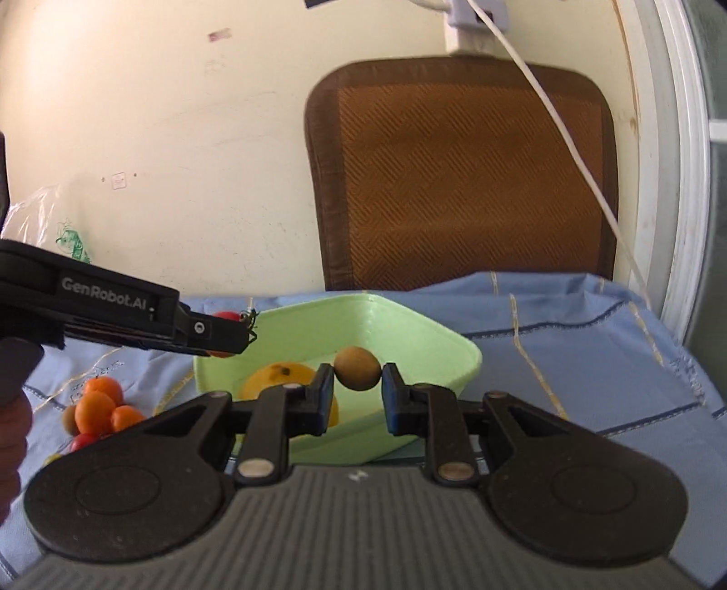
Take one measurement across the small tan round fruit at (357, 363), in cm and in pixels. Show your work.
True size ≈ 1.9 cm
Edges: (357, 346), (357, 390)
Size in the image = 390 − 346 = 44 px
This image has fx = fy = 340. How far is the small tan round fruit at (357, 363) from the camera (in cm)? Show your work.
Distance = focal length × true size / size in the image = 340 × 1.9 / 44 = 14.7 cm
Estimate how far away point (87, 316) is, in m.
0.090
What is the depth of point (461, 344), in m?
0.223
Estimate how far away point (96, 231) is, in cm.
44.9
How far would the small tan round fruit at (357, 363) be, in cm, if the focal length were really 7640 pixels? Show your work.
Distance = focal length × true size / size in the image = 7640 × 1.9 / 44 = 329.9 cm
